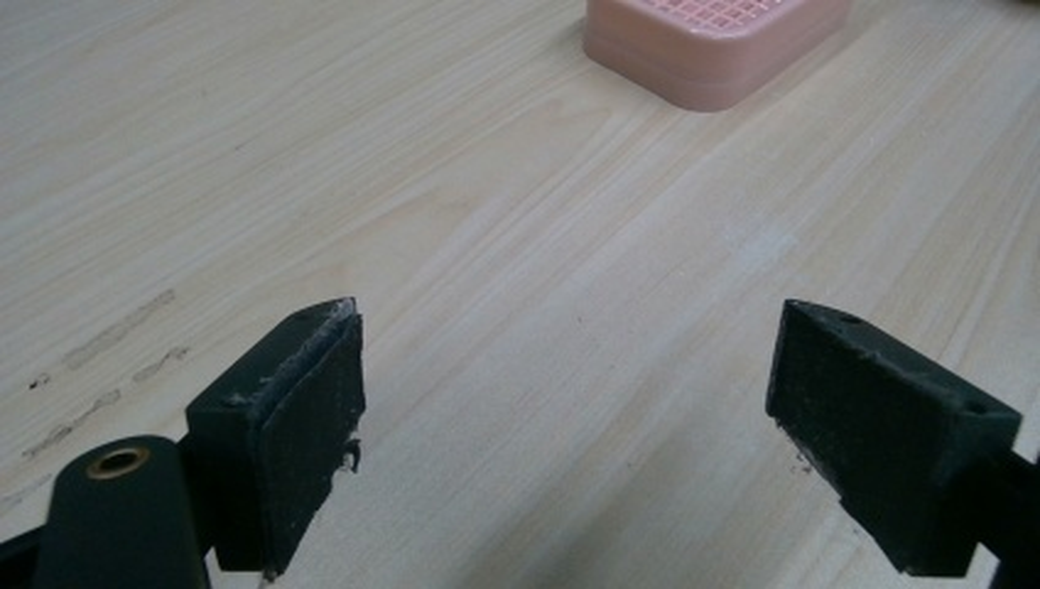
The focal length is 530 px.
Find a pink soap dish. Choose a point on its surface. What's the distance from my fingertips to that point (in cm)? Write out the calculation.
Where the fingertips would meet: pixel (565, 330), depth ≈ 11.4 cm
Pink soap dish: pixel (697, 50), depth ≈ 21.6 cm
Forward = object depth - fingertip depth = 21.6 - 11.4 = 10.2 cm
Right of the fingertips ≈ 6.3 cm
Down from the fingertips ≈ -10.7 cm
Distance = sqrt(forward^2 + right^2 + down^2) = sqrt(10.2^2 + 6.3^2 + (-10.7)^2) = 16.1 cm
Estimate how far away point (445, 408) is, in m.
0.17
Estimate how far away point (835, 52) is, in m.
0.25
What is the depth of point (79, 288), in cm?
19.8
